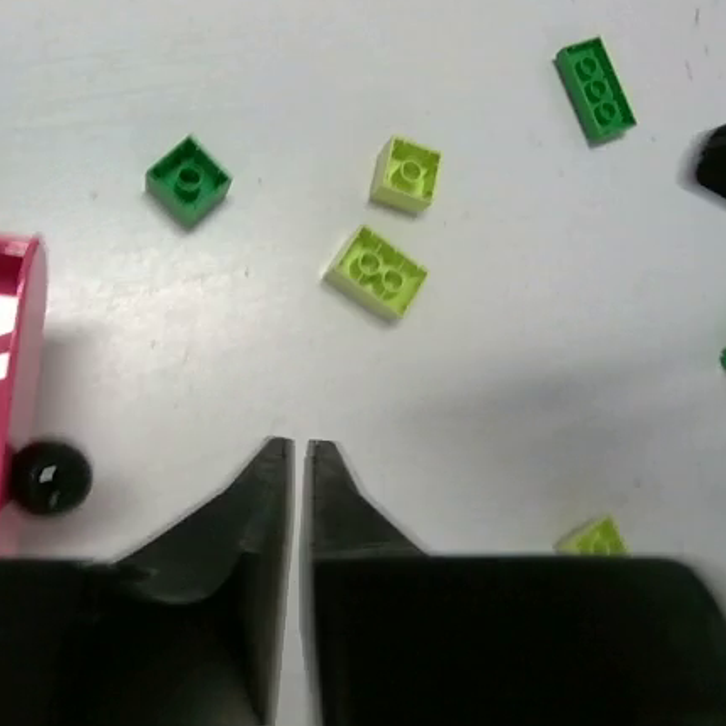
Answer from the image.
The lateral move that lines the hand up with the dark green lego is 6.8 cm left.
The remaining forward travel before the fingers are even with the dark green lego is 22.4 cm.
